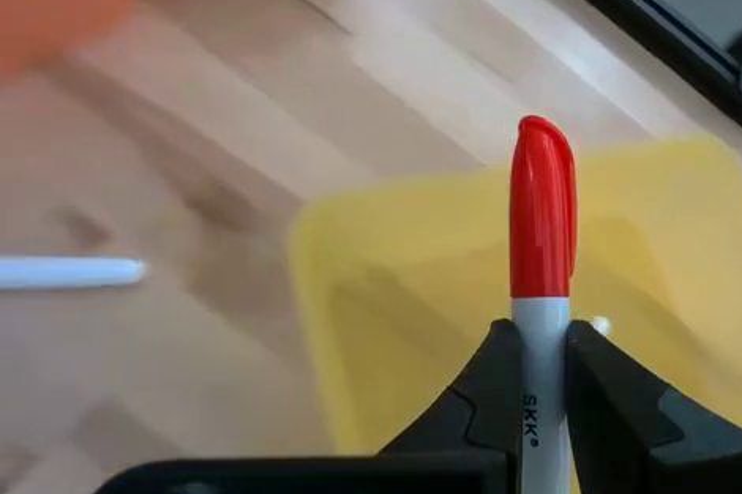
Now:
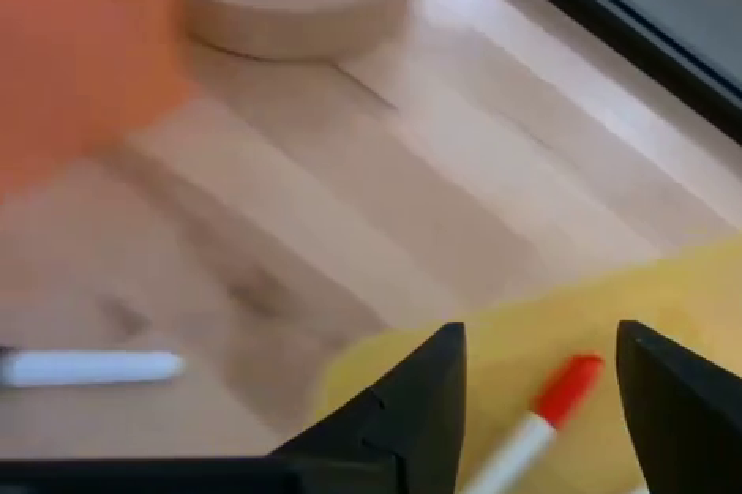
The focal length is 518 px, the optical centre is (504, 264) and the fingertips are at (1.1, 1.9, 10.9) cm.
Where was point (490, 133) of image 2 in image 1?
[445, 60]
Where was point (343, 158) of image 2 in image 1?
[298, 79]
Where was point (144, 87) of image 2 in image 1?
out of view
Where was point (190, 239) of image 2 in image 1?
[145, 154]
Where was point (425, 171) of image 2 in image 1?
[382, 94]
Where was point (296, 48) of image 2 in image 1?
out of view
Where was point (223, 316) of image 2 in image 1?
[185, 227]
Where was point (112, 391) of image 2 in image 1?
[79, 297]
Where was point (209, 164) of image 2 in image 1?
[161, 82]
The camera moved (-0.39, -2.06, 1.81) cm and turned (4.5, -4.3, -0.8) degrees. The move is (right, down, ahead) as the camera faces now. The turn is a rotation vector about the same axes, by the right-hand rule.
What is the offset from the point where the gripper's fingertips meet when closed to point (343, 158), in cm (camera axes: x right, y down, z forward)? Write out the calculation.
Match in image 1: (298, 79)
Lens distortion: small
Corrected for the turn = (298, 79) rotated by (-4.5, 4.3, 0.8) degrees = (348, 125)
Disparity in y = 125 − 158 = -33 px
Pixels from centre = 125 − 264 = -139 px
Depth = (focal length × move down − pixels from centre × move ahead) ÷ disparity = (518 × (-2.06) − (-139) × 1.81) ÷ (-33) = (-1067.08 − (-251.59)) ÷ (-33) = -815.49 ÷ (-33) = 24.7 cm
Right of the camera = (x − centre x) × depth ÷ focal length = (343 − 504) × 24.7 ÷ 518 = -7.7 cm
Down from the camera = (y − centre y) × depth ÷ focal length = (158 − 264) × 24.7 ÷ 518 = -5.1 cm
Offset = (right, down, depth) − fingertips = (-7.7, -5.1, 24.7) − (1.1, 1.9, 10.9) = (-8.8, -7.0, 13.8) cm
Would the fingertips close on that exact spot? no
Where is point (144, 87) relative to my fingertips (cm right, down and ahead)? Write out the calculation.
Match in image 1: out of view, so can't triangulate
Depth by eye ≈ 22.3 cm
Right of the camera ≈ -15.7 cm
Down from the camera ≈ -7.8 cm
Offset = (right, down, depth) − fingertips = (-15.7, -7.8, 22.3) − (1.1, 1.9, 10.9) = (-16.8, -9.7, 11.4) cm
Would the fingertips close on that exact spot? no
